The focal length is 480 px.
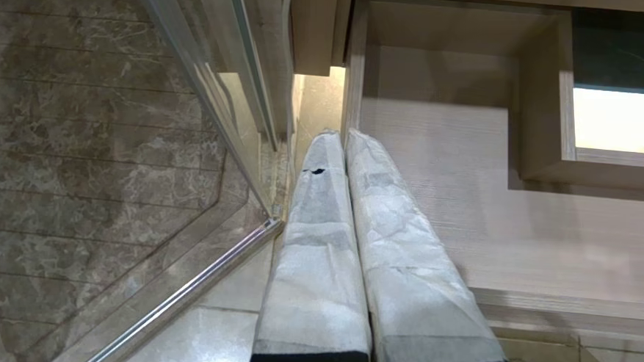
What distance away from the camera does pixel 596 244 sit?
2.252 feet

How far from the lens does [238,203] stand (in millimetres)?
892

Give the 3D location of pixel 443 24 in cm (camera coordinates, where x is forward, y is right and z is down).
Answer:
(65.6, 16.6, -21.4)

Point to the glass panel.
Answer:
[183,46]

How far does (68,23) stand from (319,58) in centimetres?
59.3

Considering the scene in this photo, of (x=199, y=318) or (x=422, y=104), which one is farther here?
(x=199, y=318)

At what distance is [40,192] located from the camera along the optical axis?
87.4 centimetres

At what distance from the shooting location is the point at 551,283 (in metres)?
0.672

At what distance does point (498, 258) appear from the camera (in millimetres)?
673

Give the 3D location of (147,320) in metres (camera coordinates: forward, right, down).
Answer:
(0.820, -0.303, 0.242)

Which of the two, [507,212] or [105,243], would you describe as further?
[105,243]

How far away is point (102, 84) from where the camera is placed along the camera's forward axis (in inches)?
36.67

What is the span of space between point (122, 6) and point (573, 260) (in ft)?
3.109

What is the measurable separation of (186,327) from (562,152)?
0.664 meters

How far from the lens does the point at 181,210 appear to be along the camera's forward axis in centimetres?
88.2

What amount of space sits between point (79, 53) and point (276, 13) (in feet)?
2.016

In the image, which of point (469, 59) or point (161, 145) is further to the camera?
point (161, 145)

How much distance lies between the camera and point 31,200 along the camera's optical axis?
0.869 m
